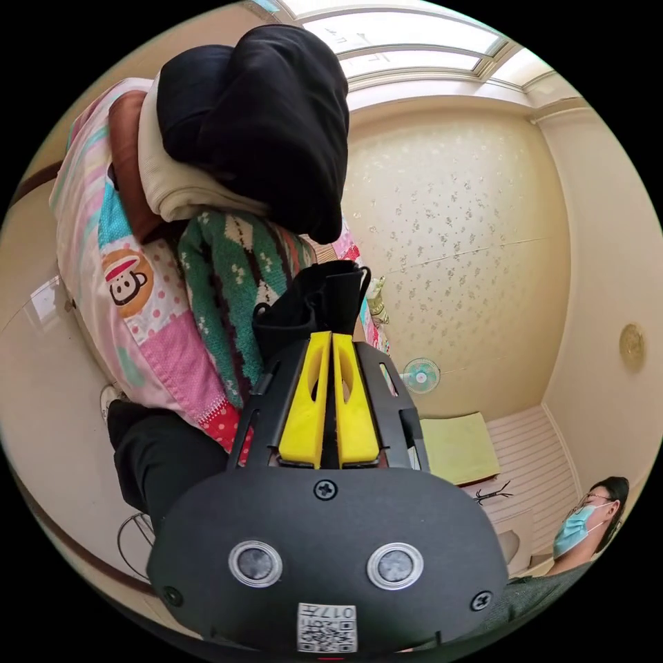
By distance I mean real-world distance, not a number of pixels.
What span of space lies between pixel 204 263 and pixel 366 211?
1694 mm

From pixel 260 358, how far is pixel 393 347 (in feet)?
6.866

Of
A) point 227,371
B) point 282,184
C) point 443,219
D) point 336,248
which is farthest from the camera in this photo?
point 443,219

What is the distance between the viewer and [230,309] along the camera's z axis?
17.8 centimetres

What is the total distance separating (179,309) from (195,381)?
9.3cm

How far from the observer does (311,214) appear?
25.2 centimetres

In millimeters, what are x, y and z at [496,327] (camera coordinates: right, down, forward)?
(1792, -122, 1687)

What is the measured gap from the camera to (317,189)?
0.574 ft

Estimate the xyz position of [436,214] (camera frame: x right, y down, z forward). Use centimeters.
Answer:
(89.6, -106.9, 134.5)

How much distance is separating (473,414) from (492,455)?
0.738 meters

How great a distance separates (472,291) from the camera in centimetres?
160.2

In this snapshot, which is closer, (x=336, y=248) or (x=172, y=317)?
(x=172, y=317)

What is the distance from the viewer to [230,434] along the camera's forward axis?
237mm

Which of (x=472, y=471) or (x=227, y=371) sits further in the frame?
(x=472, y=471)

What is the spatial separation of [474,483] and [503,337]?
6.358 ft

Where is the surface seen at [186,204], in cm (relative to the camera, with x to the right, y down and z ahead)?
(-14.9, -13.5, 13.5)

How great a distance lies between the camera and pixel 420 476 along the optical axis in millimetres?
49

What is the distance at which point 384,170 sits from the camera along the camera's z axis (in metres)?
1.247

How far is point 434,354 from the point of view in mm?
2071

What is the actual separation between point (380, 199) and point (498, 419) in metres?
3.510

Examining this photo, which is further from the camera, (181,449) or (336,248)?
(336,248)

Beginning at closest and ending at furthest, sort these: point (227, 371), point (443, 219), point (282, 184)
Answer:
point (282, 184) → point (227, 371) → point (443, 219)

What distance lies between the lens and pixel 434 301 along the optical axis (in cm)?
176.3
